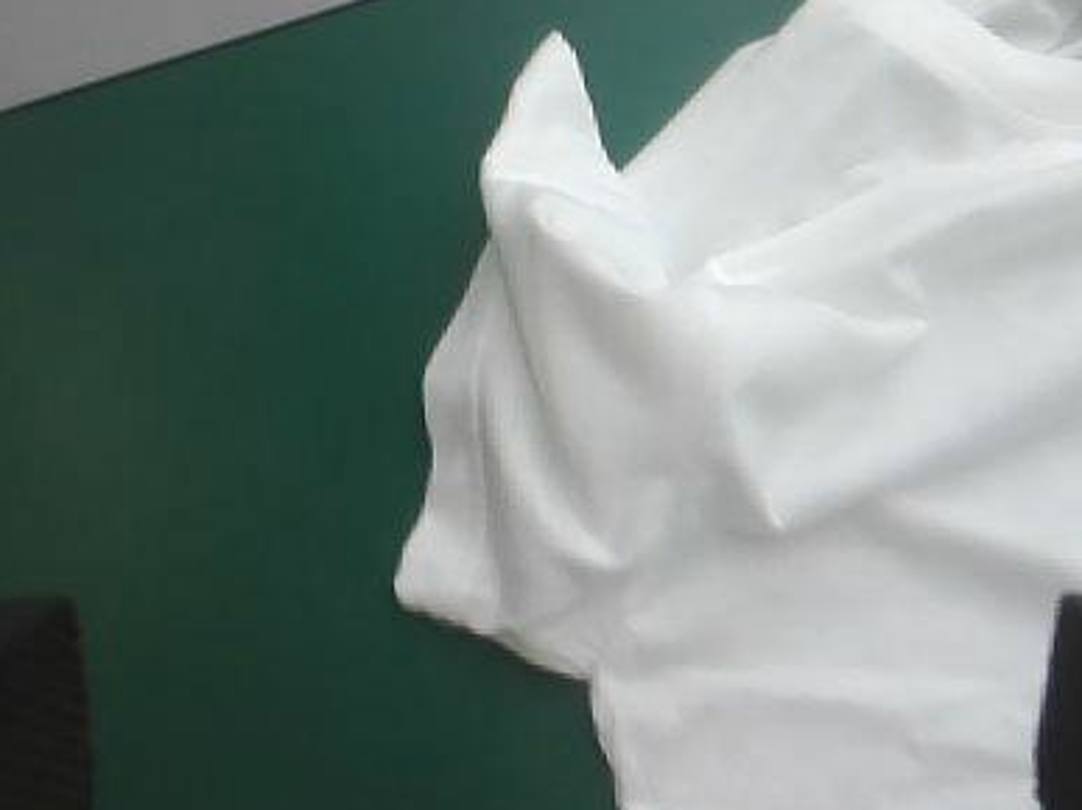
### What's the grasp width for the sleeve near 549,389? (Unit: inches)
2.8

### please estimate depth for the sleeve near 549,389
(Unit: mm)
396

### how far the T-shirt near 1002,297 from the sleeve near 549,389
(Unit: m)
0.132

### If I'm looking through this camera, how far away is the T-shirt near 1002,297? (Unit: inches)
15.5

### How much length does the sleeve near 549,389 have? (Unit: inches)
6.4

